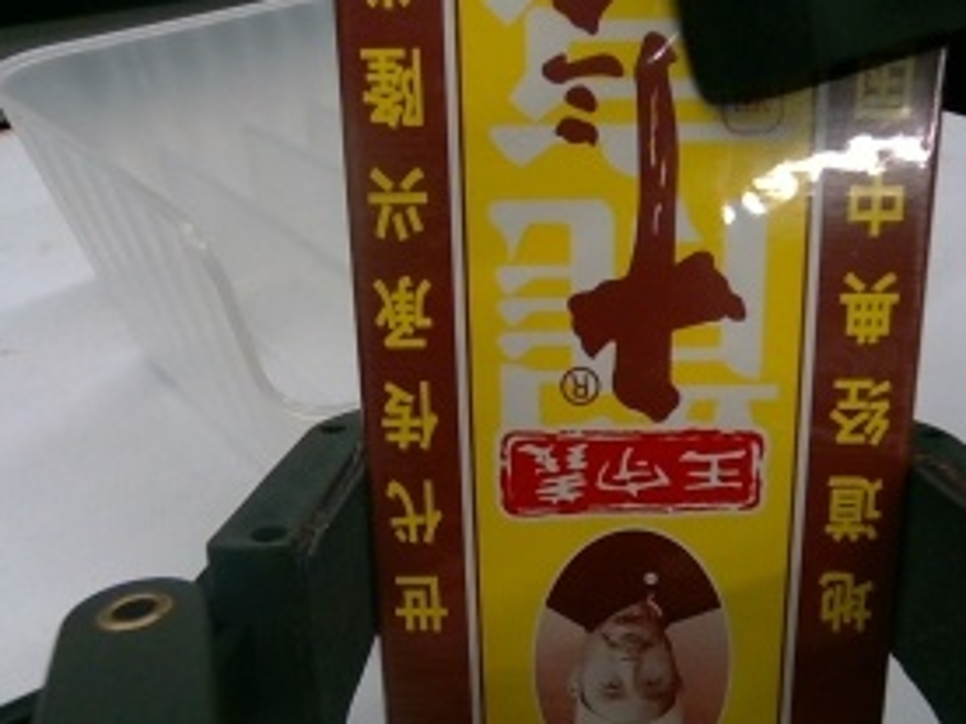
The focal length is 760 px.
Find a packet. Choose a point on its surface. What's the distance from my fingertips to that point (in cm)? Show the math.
Where the fingertips would meet: at (614, 470), depth ≈ 11.4 cm
Packet: at (638, 253), depth ≈ 7.5 cm
Ahead = object depth - fingertip depth = 7.5 - 11.4 = -3.9 cm
Right of the fingertips ≈ -0.1 cm
Down from the fingertips ≈ -2.4 cm
Distance = sqrt(ahead^2 + right^2 + down^2) = sqrt((-3.9)^2 + (-0.1)^2 + (-2.4)^2) = 4.6 cm
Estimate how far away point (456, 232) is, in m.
0.078
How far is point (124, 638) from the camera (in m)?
0.061
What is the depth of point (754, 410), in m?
0.080
